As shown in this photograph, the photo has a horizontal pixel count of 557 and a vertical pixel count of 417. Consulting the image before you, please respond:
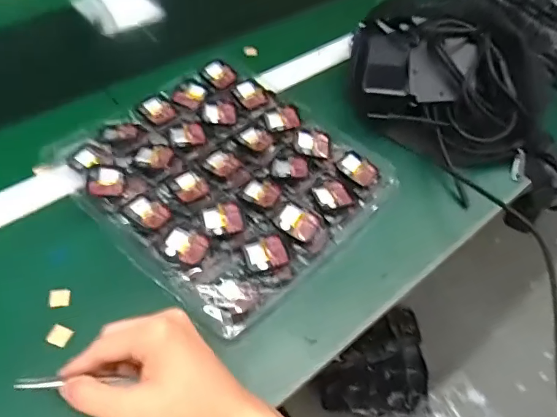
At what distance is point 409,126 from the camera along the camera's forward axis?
0.537 meters

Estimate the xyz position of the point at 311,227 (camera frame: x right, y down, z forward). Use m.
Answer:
(0.033, 0.019, 0.452)

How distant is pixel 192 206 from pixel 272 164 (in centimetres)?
10.3

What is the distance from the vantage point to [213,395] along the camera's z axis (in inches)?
12.56

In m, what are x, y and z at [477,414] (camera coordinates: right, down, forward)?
(0.461, 0.478, 1.065)

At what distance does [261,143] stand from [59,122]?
251 millimetres

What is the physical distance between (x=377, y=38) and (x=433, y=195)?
250mm

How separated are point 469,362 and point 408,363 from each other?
39.9 centimetres

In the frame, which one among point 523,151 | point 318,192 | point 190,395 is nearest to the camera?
point 190,395

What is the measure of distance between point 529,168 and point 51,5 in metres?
0.793

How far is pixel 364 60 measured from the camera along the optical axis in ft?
1.980

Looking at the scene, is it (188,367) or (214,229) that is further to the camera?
(214,229)

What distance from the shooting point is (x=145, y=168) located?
0.480m

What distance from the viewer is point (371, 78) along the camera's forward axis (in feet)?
1.918

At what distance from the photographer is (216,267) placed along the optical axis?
0.428 metres

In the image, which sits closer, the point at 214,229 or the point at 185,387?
the point at 185,387

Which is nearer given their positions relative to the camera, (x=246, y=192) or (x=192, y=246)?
(x=192, y=246)

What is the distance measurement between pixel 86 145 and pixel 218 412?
0.332m

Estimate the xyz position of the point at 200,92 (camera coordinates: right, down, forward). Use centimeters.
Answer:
(-9.6, -14.2, 56.6)

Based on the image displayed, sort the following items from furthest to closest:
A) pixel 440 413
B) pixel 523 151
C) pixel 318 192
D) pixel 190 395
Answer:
pixel 440 413 > pixel 523 151 > pixel 318 192 > pixel 190 395

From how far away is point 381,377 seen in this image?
1.074 meters

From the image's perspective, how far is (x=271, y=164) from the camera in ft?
1.653

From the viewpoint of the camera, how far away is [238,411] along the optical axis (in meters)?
0.317
